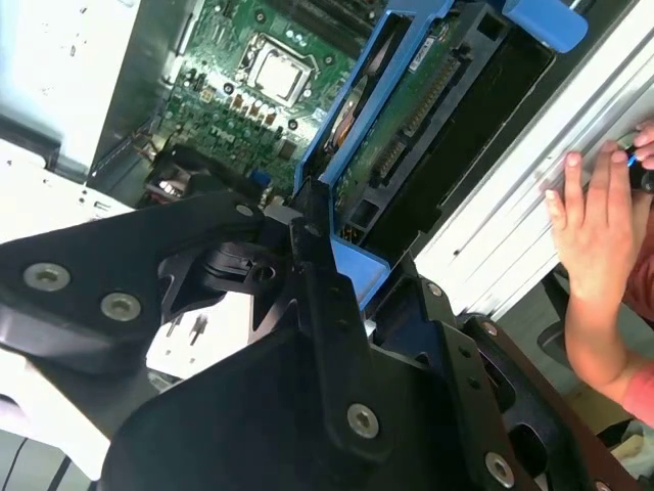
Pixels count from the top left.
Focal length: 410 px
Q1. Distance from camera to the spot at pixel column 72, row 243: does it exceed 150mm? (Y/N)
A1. N

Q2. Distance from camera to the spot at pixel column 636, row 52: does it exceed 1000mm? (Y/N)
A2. N

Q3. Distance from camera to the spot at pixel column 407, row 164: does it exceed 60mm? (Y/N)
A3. Y

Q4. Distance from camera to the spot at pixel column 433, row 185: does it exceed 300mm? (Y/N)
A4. N

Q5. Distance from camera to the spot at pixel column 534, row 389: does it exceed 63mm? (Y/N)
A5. Y

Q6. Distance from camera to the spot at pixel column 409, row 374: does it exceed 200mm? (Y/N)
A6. N

